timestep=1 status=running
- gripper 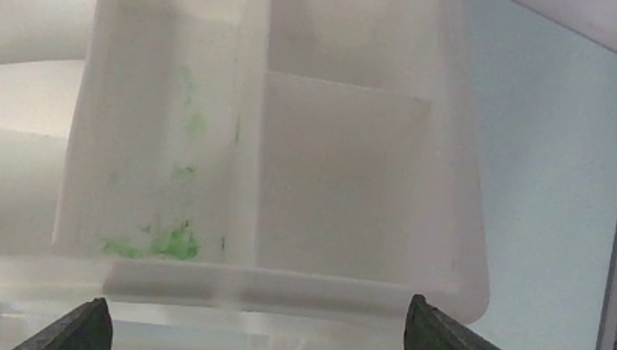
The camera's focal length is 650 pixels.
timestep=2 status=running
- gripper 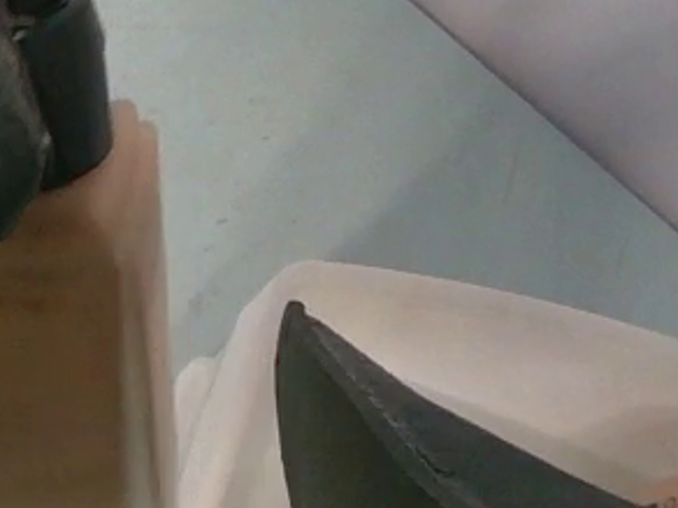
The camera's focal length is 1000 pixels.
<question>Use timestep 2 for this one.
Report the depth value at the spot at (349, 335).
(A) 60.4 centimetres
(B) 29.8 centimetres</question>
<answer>(B) 29.8 centimetres</answer>
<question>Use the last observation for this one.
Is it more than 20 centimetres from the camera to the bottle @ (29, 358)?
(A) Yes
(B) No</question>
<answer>(B) No</answer>
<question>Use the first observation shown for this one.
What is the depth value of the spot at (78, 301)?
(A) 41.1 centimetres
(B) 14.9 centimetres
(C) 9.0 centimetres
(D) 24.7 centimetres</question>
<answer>(B) 14.9 centimetres</answer>
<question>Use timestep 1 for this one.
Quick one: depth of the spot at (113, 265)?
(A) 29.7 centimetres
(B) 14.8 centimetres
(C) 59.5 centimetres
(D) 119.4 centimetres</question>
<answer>(B) 14.8 centimetres</answer>
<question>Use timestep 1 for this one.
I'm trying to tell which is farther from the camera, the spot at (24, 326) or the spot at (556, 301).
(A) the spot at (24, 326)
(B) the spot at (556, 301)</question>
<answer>(B) the spot at (556, 301)</answer>
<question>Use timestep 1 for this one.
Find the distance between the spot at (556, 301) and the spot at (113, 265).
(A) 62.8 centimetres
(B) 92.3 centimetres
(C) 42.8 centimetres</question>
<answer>(C) 42.8 centimetres</answer>
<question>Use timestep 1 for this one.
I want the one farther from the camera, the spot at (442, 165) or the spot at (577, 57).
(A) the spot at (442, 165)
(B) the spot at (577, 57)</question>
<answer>(B) the spot at (577, 57)</answer>
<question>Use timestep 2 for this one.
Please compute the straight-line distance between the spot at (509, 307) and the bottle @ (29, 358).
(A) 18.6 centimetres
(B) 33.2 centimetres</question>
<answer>(A) 18.6 centimetres</answer>
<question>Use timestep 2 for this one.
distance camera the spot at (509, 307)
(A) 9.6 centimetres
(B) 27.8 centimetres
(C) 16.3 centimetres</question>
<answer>(B) 27.8 centimetres</answer>
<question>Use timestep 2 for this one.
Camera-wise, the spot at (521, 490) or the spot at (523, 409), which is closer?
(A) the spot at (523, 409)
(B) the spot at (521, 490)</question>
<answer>(B) the spot at (521, 490)</answer>
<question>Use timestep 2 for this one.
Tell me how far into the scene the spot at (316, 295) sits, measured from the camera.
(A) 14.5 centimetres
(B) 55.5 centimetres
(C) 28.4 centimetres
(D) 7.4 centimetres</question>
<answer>(C) 28.4 centimetres</answer>
